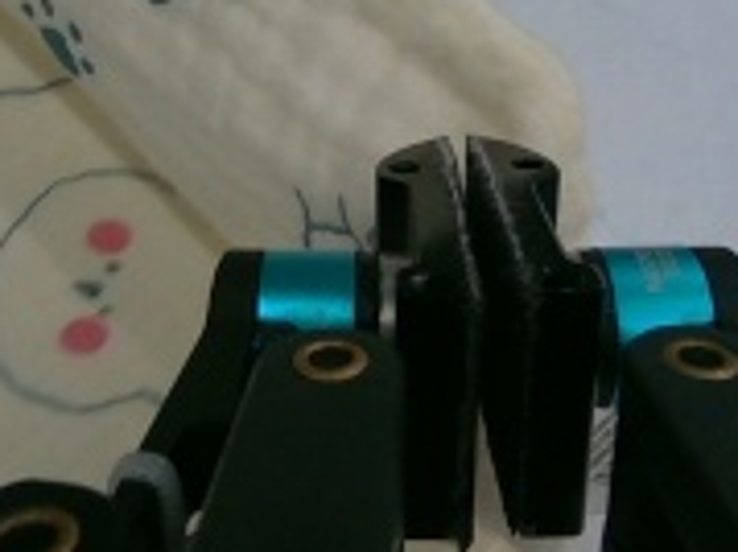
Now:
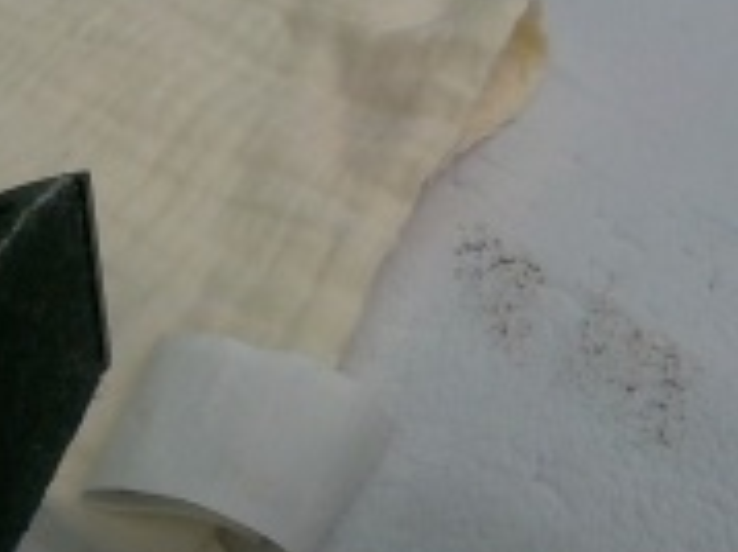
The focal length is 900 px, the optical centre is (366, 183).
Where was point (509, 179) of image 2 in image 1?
out of view
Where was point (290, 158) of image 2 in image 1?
hidden
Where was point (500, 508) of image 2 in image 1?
out of view
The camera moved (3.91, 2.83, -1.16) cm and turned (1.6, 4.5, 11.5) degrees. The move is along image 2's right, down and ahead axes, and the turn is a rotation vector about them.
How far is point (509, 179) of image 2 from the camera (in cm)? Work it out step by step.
In image 1: out of view, so can't triangulate
Estimated depth: about 18.8 cm
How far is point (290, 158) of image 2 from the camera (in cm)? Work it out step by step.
In image 1: hidden, so can't triangulate
Estimated depth: about 19.0 cm
